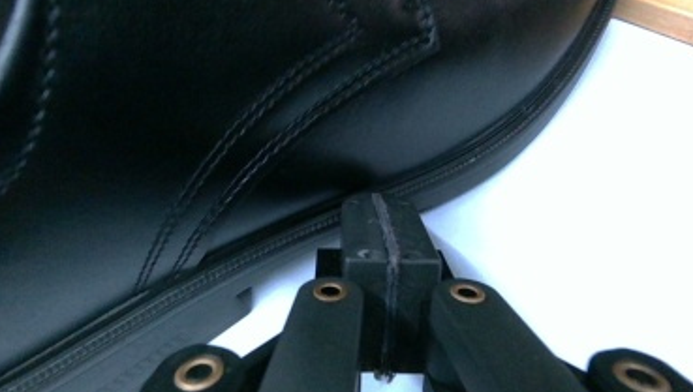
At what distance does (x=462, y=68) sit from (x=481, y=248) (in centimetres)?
5.2

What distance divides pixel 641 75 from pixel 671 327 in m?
0.086

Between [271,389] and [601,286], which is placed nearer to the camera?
[271,389]

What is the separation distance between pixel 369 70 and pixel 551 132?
0.283 feet

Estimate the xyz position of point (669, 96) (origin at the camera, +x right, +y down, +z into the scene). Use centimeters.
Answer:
(10.7, -3.3, 13.8)

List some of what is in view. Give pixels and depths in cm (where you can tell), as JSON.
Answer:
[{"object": "shoe", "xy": [218, 111]}, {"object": "rack", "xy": [678, 2], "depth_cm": 14.9}]

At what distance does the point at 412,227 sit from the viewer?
0.085 meters

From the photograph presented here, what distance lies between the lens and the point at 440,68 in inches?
4.10

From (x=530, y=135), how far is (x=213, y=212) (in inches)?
3.78

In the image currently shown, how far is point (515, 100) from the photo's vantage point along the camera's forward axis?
0.356ft

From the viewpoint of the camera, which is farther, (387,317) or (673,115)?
(673,115)

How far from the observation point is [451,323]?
0.214 ft

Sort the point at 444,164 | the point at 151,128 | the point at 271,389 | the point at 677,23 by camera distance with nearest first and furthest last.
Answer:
the point at 271,389 < the point at 151,128 < the point at 444,164 < the point at 677,23

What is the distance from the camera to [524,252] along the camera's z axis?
0.392 feet

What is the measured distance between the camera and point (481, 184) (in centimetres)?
12.4

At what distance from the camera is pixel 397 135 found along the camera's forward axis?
0.096m

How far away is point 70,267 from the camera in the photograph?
0.275ft

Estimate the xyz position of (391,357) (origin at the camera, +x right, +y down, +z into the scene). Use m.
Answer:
(0.009, 0.033, 0.083)
